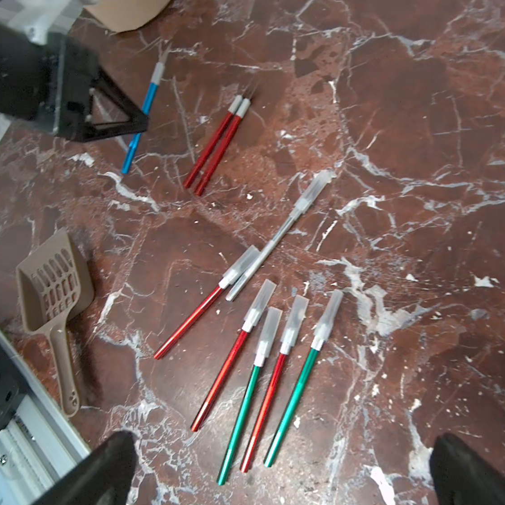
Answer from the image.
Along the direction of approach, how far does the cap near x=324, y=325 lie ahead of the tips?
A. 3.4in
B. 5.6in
B
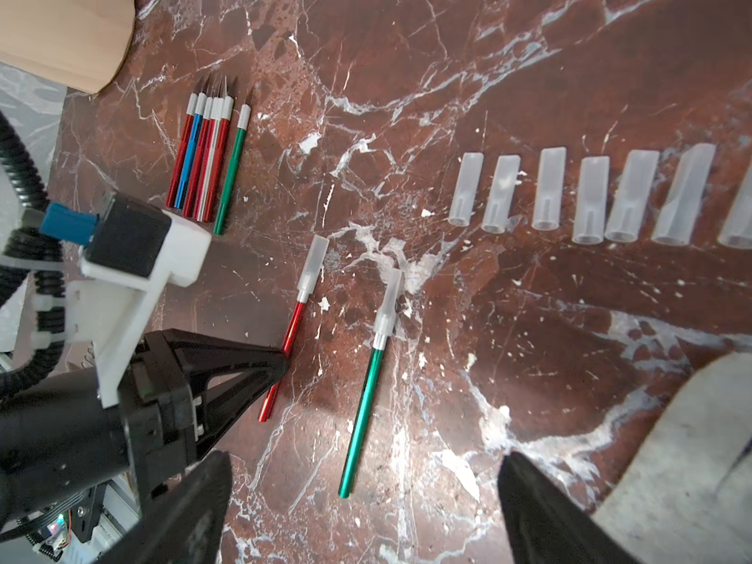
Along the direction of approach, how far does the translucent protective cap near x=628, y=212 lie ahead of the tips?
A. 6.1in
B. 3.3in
B
